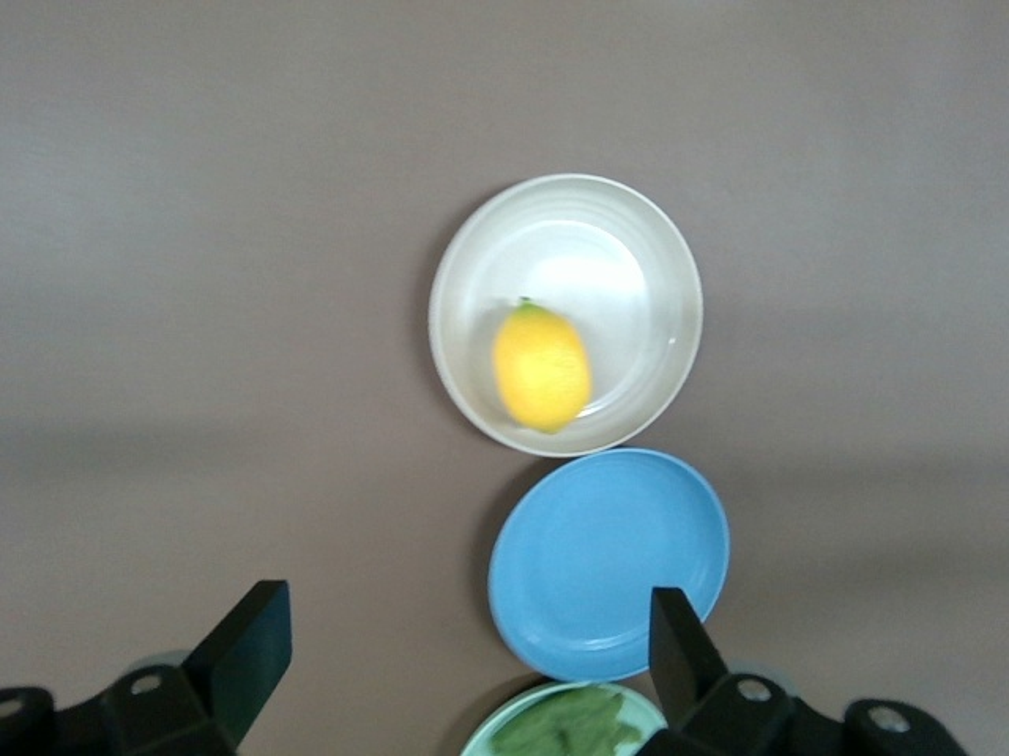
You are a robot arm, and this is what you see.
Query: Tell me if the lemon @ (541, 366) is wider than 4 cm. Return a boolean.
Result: True
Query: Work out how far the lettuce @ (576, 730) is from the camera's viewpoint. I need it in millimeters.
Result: 499 mm.
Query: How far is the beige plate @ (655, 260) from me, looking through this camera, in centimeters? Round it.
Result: 44 cm.
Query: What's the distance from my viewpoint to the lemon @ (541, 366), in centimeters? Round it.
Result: 39 cm.
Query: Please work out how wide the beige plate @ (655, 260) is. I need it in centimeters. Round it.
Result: 20 cm.
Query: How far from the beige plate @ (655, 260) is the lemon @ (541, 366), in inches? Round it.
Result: 5 in.
